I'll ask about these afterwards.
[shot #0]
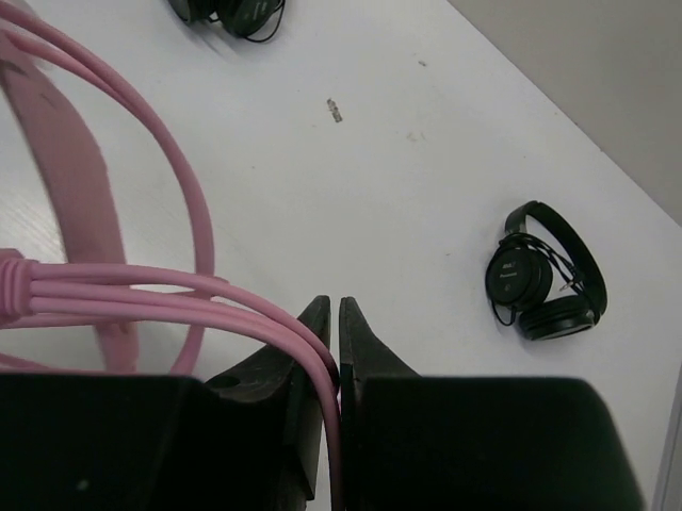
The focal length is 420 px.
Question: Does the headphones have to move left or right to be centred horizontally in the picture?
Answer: left

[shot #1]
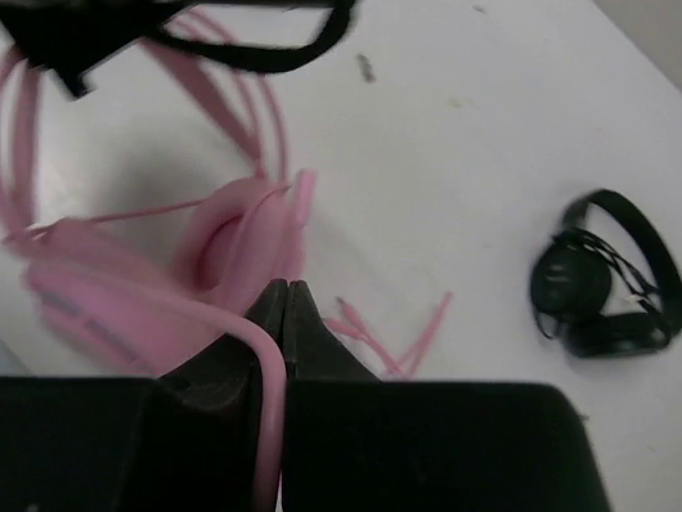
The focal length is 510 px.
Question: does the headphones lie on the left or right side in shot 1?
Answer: right

